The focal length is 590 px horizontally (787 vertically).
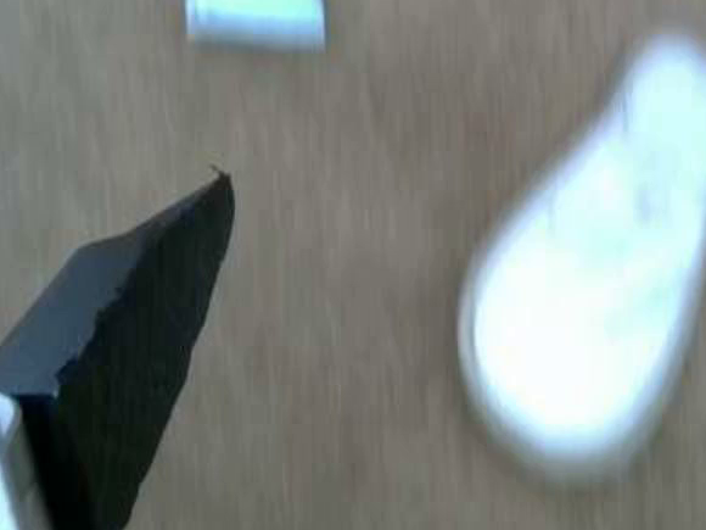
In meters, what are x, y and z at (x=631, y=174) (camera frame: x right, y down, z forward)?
(0.185, -0.044, 0.370)

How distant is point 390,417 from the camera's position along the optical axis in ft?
1.101

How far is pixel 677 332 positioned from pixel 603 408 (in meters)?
0.073

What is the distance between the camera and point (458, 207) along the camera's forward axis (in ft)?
1.251

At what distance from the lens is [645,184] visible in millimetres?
370

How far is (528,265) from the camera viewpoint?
35.3 centimetres

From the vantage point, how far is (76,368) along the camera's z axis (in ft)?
0.264

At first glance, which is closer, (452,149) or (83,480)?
(83,480)

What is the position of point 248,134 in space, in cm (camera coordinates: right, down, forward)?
(-6.6, -6.4, 38.8)

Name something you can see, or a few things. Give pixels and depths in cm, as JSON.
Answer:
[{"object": "slipper", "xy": [599, 322], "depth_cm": 34.3}]

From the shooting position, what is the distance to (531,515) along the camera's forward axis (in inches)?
12.68

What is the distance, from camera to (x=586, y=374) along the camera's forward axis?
0.335 metres

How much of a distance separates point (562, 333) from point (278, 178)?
18.9cm

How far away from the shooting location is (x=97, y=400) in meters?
0.085

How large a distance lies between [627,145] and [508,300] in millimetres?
126

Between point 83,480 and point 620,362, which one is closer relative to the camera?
point 83,480

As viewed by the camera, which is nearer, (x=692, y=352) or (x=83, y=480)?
(x=83, y=480)

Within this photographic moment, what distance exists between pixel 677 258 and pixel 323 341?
9.09 inches
